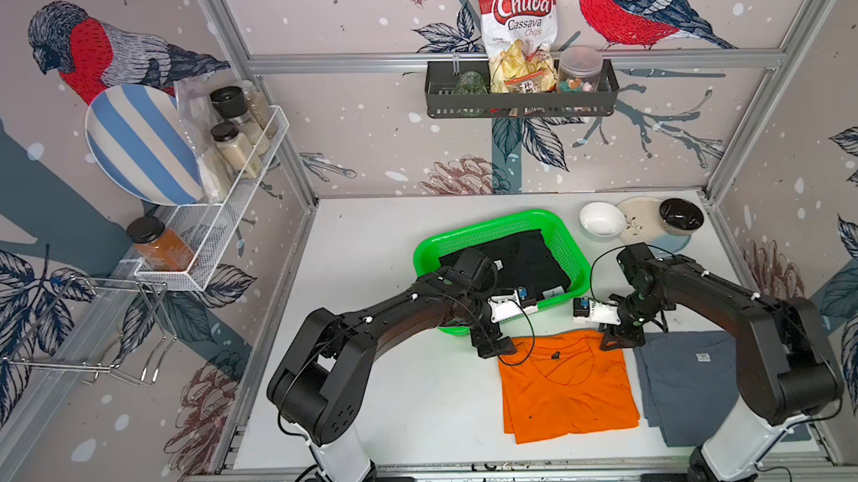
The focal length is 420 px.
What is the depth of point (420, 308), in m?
0.600
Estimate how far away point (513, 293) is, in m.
0.794
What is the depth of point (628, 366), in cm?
90.2
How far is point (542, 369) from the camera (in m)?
0.887
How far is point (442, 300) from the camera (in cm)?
63.8
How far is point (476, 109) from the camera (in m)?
0.907
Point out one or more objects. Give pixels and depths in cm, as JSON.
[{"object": "red cassava chips bag", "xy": [522, 58], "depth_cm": 84.0}, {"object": "clear plastic jar", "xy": [581, 65], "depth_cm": 83.9}, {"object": "white small bowl", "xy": [602, 219], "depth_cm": 113.0}, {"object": "green glass object", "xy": [471, 81], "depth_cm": 91.6}, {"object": "black bowl", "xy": [678, 216], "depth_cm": 113.0}]
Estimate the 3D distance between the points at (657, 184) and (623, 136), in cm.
21.6
